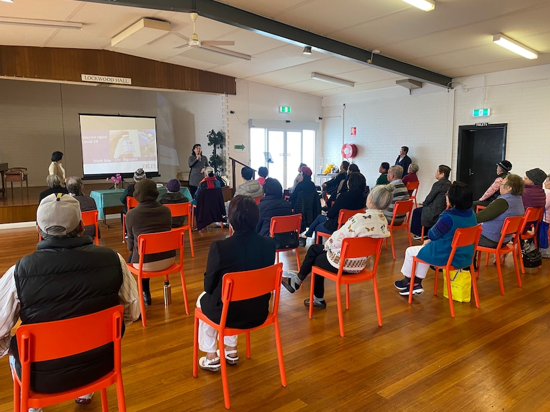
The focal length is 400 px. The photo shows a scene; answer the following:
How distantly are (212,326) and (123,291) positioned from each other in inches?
24.3

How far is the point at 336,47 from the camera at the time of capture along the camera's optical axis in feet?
22.0

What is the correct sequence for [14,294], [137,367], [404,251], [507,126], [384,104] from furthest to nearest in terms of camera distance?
1. [384,104]
2. [507,126]
3. [404,251]
4. [137,367]
5. [14,294]

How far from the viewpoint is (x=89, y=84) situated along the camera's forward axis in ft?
25.6

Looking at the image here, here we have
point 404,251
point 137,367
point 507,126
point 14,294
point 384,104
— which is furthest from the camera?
point 384,104

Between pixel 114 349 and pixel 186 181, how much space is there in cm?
981

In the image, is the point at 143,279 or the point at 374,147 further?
the point at 374,147

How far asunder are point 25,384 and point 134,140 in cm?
915

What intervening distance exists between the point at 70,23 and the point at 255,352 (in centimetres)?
576

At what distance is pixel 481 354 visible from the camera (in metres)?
2.78

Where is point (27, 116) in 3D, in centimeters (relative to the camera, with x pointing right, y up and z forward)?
(-656, 237, 1066)

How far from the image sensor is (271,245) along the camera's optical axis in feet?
8.11

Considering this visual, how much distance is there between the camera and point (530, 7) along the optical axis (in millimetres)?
5005

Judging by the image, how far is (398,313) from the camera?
11.5 ft

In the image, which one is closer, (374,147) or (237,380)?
(237,380)

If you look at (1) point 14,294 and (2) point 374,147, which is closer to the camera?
(1) point 14,294

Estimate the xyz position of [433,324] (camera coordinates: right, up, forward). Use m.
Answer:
(1.29, -0.96, 3.26)

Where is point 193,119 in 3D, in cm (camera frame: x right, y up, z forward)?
(-223, 236, 1101)

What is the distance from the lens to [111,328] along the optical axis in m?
1.69

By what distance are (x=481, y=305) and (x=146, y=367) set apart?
288cm

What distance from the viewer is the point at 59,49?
7.46 meters

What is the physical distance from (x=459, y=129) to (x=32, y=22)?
850cm

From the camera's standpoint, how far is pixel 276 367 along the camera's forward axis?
2608 millimetres
